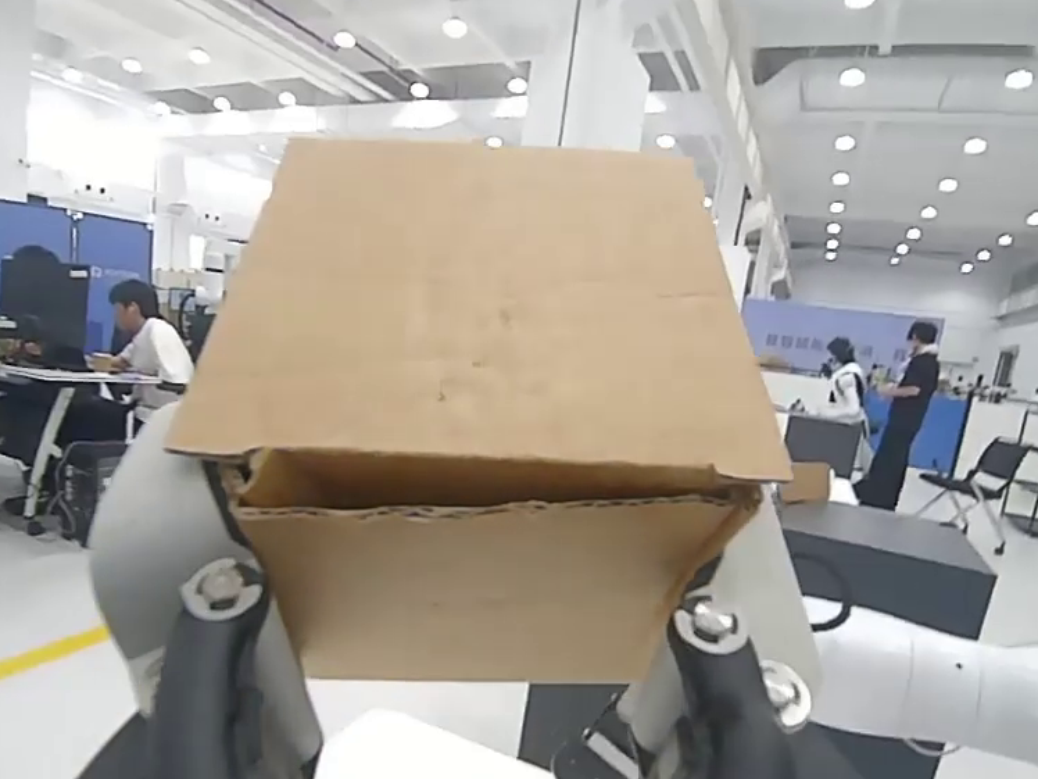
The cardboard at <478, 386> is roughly 8.4 centimetres across.
